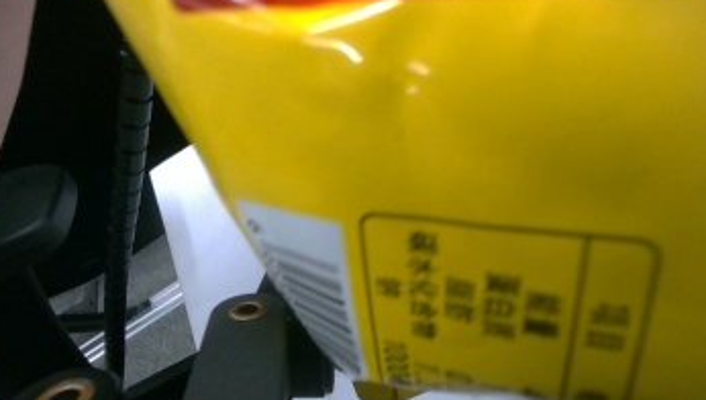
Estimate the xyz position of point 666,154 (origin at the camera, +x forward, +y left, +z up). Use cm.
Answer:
(3.6, -2.6, 0.4)

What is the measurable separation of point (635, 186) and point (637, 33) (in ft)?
0.041

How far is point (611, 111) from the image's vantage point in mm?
36

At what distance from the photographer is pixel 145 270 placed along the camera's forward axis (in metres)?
1.311

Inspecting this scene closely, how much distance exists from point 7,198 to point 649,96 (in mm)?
316

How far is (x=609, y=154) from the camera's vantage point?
3.7 cm

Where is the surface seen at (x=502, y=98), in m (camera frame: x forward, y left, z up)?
(0.039, -0.013, 0.009)

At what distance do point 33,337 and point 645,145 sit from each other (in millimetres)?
353

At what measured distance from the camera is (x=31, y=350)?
0.291 metres

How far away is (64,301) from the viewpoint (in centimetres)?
134.1

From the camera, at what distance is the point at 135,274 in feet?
4.313

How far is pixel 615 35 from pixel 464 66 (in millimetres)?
12

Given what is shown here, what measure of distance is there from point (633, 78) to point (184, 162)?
0.391 metres

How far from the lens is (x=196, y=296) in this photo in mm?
279

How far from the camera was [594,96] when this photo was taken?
1.43 inches

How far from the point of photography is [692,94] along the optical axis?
0.034 metres

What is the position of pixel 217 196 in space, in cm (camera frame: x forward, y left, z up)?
(34.2, 10.2, 0.2)
